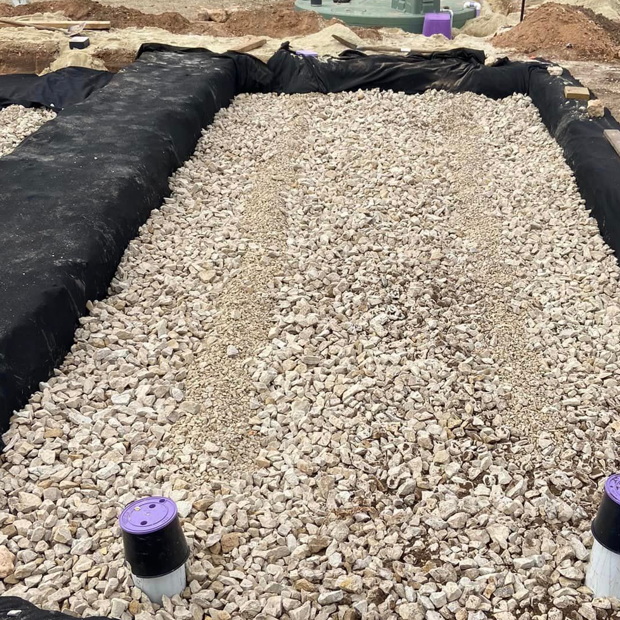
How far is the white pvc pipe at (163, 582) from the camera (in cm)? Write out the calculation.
Endpoints: (134, 583), (186, 573)
Real size ≈ 17.3 cm
Size in pixels = √((186 − 134)² + (583 − 573)²) = 53 px
Focal length ≈ 830 px
Distance from the camera = focal length × real size / size in pixels = 830 × 17.3 / 53 = 270.9 cm
